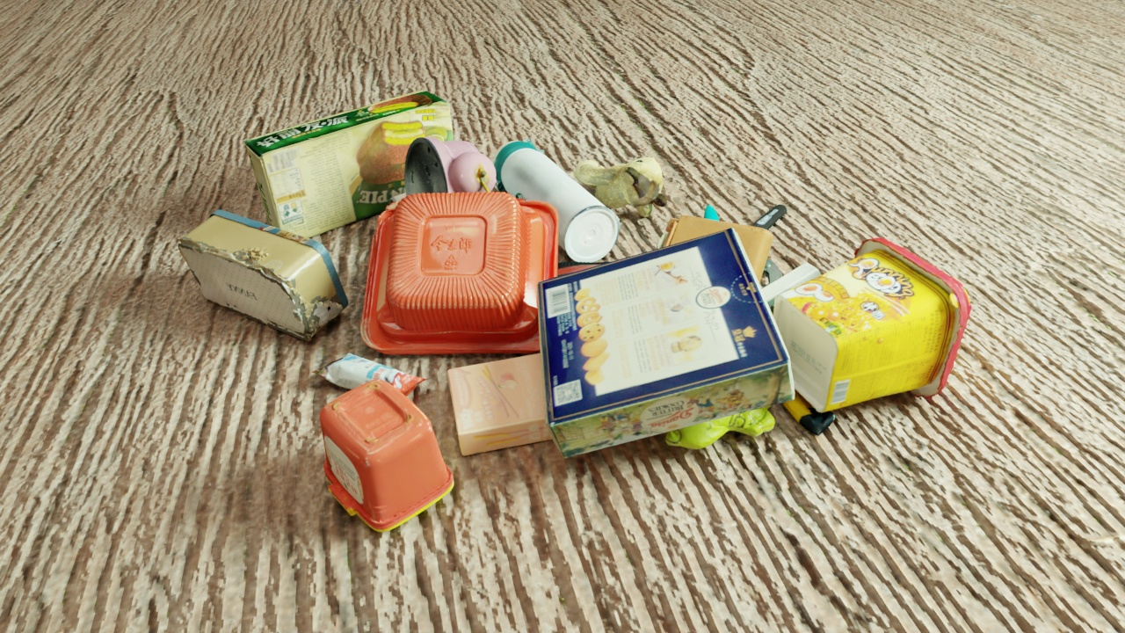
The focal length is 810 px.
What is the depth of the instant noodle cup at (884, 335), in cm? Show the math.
Opposite edges: (773, 314), (969, 314)
True span ~ 16.0 cm
Span in the image = 969 - 773 = 196 px
Distance = focal length * true span / span in the image = 810 * 16.0 / 196 = 66.1 cm
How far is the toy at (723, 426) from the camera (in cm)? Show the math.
Opposite edges: (667, 443), (774, 418)
True span ~ 9.0 cm
Span in the image = sqrt((774 - 667)**2 + (443 - 418)**2) = 110 px
Distance = focal length * true span / span in the image = 810 * 9.0 / 110 = 66.3 cm
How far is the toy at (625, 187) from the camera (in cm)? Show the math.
Opposite edges: (574, 178), (662, 172)
True span ~ 10.2 cm
Span in the image = sqrt((662 - 574)**2 + (178 - 172)**2) = 88 px
Distance = focal length * true span / span in the image = 810 * 10.2 / 88 = 93.9 cm
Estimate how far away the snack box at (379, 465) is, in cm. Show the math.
Opposite edges: (347, 391), (411, 518)
True span ~ 10.7 cm
Span in the image = sqrt((411 - 347)**2 + (518 - 391)**2) = 142 px
Distance = focal length * true span / span in the image = 810 * 10.7 / 142 = 61.0 cm
